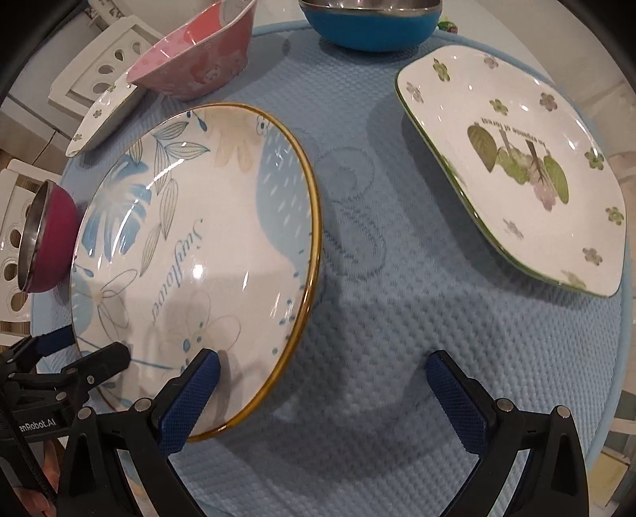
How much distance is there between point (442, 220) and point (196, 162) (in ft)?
0.522

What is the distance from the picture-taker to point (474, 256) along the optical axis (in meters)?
0.116

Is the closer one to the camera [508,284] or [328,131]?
[508,284]

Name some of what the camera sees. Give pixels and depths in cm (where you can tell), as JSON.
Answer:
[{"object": "magenta steel bowl", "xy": [48, 235]}, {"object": "flowered hexagonal plate", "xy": [516, 158]}, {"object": "blue mat", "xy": [378, 278], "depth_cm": 12.3}, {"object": "pink bowl", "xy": [199, 59]}, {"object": "blue steel bowl", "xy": [369, 28]}]

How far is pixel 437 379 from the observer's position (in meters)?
0.097

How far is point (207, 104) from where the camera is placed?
4.61 inches

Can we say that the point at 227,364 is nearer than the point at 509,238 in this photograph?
No

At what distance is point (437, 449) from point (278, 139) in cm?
19.3

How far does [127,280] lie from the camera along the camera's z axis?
0.134m

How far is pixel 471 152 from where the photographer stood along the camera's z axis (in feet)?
0.378

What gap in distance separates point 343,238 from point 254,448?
0.135 meters

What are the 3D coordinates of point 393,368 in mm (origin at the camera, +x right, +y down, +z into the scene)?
(38, 45, 116)

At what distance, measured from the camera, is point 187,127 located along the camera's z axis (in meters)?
0.128

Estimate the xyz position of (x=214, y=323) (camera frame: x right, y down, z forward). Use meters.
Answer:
(-0.055, 0.023, 0.119)

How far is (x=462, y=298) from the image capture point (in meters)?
0.115

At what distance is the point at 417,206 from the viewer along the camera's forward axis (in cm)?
12.4

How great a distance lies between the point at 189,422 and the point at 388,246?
0.124 metres

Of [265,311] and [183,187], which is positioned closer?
[265,311]
